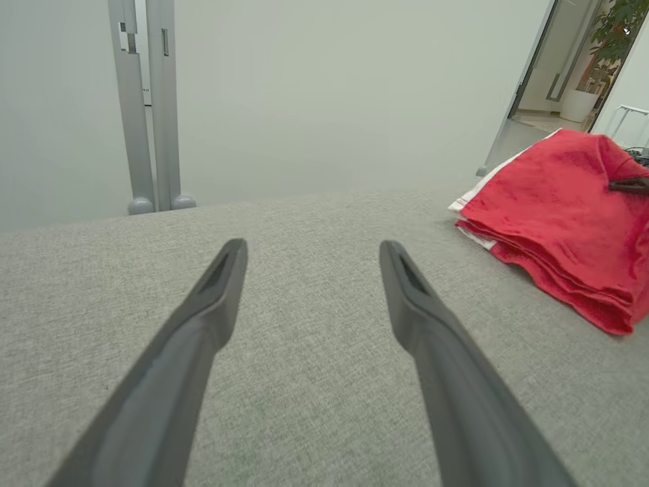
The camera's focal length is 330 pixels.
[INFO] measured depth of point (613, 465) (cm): 15.6
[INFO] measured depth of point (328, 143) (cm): 70.4
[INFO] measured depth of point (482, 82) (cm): 87.1
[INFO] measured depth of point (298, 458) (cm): 13.2
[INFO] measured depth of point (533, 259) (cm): 27.8
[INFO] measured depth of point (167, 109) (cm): 50.0
